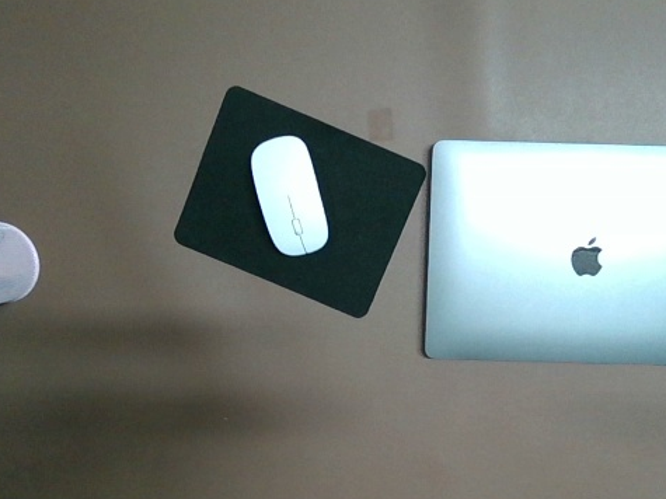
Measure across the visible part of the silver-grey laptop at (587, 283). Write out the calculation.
True size ≈ 20.8 cm
Edge pixels: (585, 361), (591, 145)
Size in the image = sqrt((591 - 585)^2 + (361 - 145)^2) = 216 px
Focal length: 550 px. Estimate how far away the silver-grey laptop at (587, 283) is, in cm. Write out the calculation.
Depth = focal length * true size / size in the image = 550 * 20.8 / 216 = 53.0 cm
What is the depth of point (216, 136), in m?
0.520
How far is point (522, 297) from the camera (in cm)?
53.0
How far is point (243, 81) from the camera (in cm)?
51.2
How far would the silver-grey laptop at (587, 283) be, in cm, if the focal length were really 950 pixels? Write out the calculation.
Depth = focal length * true size / size in the image = 950 * 20.8 / 216 = 91.5 cm
